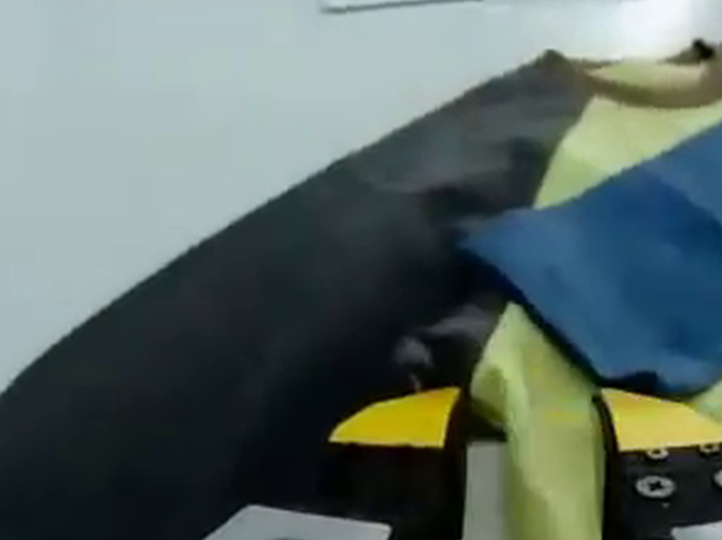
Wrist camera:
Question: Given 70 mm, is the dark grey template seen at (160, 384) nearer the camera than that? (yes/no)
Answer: no

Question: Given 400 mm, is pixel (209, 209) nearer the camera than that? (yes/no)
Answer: yes

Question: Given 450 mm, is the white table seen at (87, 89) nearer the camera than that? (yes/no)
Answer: yes

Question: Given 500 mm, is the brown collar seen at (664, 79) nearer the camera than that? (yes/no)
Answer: yes

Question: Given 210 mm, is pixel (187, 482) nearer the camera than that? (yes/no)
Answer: yes

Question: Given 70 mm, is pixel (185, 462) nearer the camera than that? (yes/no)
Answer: no

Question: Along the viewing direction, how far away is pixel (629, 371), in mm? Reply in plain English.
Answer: Pixel (629, 371) sits about 131 mm away.

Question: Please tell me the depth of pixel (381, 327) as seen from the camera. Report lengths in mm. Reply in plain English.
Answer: Close to 160 mm.

